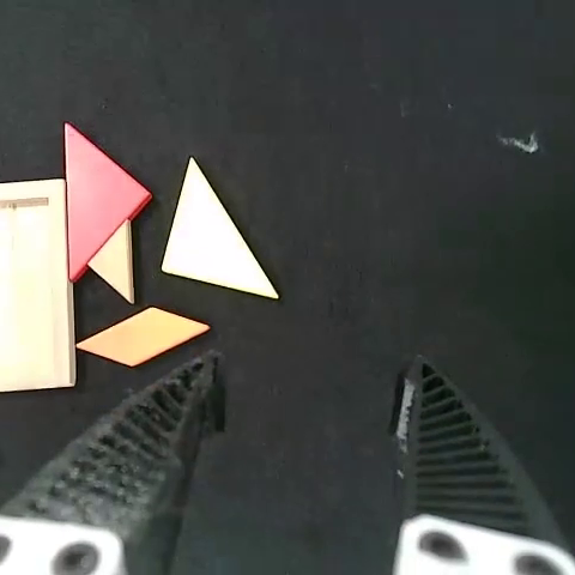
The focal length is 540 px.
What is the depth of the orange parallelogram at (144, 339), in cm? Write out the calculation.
Real span ≈ 2.6 cm
Opposite edges: (133, 317), (153, 357)
Apparent span = √((153 - 133)² + (357 - 317)²) = 45 px
Depth = focal length × real span / apparent span = 540 × 2.6 / 45 = 31.2 cm
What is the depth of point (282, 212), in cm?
30.5
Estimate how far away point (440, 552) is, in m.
0.075
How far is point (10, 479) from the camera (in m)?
0.305
